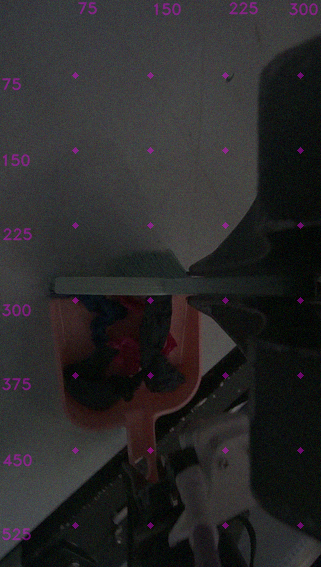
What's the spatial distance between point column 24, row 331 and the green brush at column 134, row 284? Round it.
17 centimeters
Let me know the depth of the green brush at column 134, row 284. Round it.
12 centimeters
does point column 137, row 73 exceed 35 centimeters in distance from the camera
nope
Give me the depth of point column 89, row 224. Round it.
24 centimeters
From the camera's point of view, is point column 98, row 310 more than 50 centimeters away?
nope
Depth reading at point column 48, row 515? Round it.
31 centimeters
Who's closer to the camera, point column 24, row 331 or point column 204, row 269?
point column 204, row 269
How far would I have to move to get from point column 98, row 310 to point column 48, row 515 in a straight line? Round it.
24 centimeters
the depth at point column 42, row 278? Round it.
24 centimeters
